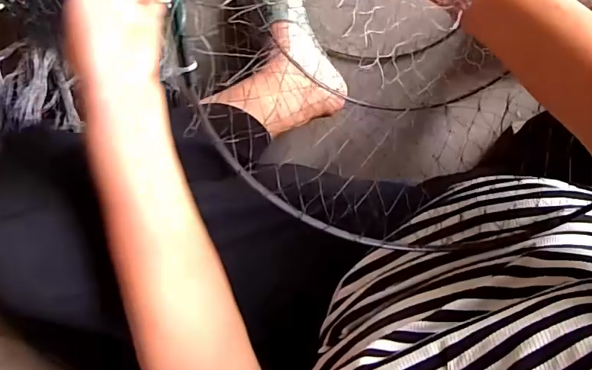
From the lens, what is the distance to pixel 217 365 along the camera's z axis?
31.1 centimetres

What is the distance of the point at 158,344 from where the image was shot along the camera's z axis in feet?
0.989

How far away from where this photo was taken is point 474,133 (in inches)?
22.85

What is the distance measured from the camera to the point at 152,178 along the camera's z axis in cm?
30.2

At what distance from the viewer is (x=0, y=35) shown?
62.3 centimetres

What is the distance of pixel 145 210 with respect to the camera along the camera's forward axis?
0.299 meters

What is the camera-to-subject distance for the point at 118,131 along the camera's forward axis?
29.9 centimetres
